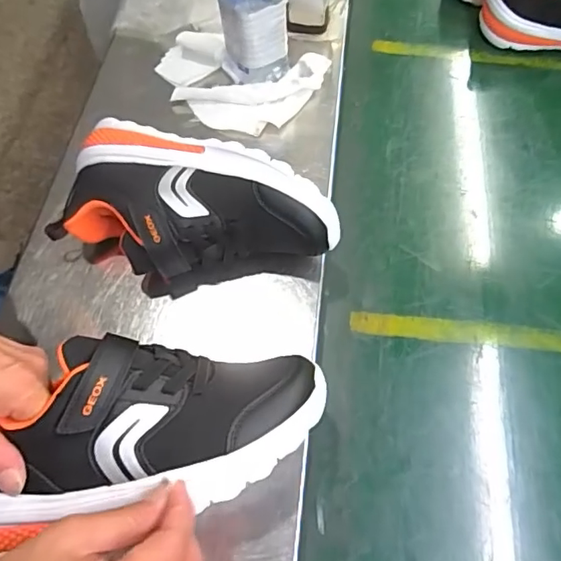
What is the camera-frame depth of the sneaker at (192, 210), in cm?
42.5
